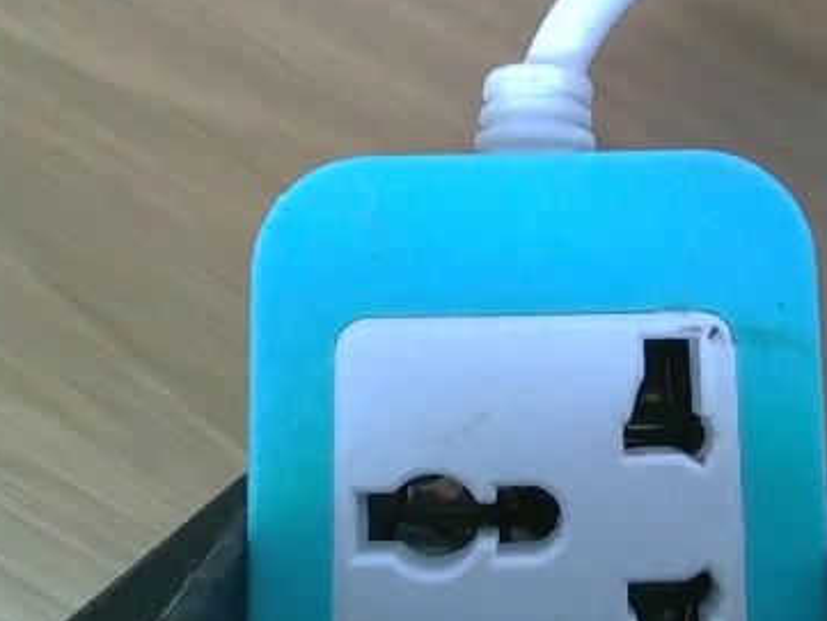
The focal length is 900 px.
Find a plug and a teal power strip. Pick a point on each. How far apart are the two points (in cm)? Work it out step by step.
Plug: at (544, 532), depth ≈ 7.4 cm
Teal power strip: at (473, 234), depth ≈ 7.7 cm
Gap in the image plane ≈ 2.5 cm
Depth gap = 7.7 - 7.4 = 0.3 cm
Total distance = sqrt(gap in the image plane^2 + depth gap^2) = sqrt(2.5^2 + 0.3^2) = 2.5 cm
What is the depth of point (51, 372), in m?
0.12
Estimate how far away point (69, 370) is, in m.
0.12
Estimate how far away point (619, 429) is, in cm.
7.4
